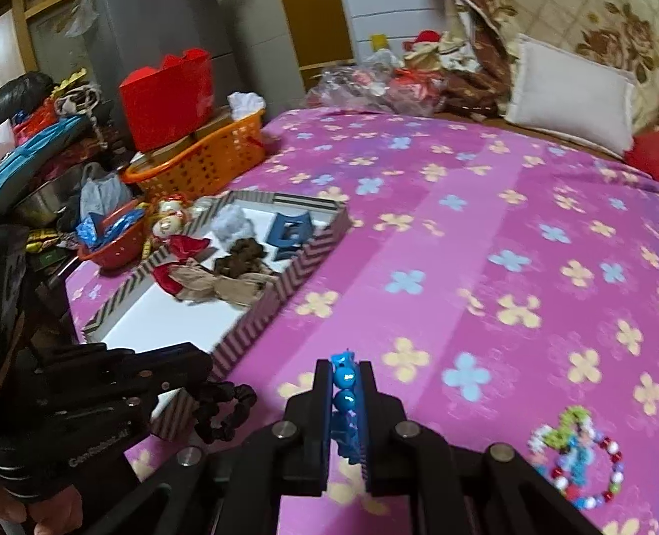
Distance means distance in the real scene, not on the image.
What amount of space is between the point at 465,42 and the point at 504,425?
1.084 meters

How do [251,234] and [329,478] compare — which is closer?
[329,478]

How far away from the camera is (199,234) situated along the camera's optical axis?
451 millimetres

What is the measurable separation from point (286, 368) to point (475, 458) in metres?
0.215

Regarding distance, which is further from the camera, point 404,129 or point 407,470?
point 404,129

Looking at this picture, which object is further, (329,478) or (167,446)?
(167,446)

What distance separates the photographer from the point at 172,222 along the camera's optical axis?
1.510ft

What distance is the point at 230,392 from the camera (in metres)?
0.179

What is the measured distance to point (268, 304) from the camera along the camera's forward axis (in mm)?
291

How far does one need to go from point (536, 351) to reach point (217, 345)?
0.277 metres

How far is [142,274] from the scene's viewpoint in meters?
0.379

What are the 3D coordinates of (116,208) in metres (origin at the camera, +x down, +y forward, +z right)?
(-0.256, 1.001, -0.861)

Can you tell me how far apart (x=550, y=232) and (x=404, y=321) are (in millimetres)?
236

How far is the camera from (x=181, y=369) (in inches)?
6.05

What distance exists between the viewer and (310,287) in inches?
12.84

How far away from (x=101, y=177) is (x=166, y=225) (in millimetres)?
941

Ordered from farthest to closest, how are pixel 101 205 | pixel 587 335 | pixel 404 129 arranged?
pixel 101 205
pixel 404 129
pixel 587 335

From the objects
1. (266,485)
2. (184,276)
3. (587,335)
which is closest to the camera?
(266,485)

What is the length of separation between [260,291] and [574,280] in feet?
1.108

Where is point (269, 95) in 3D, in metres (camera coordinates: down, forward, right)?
(-0.998, 1.538, -0.346)

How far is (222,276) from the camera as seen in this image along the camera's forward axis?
31.5 centimetres

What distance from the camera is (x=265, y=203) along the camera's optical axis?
1.492ft

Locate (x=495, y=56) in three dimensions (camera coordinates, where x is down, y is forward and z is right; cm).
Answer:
(-67.1, 67.6, 50.4)
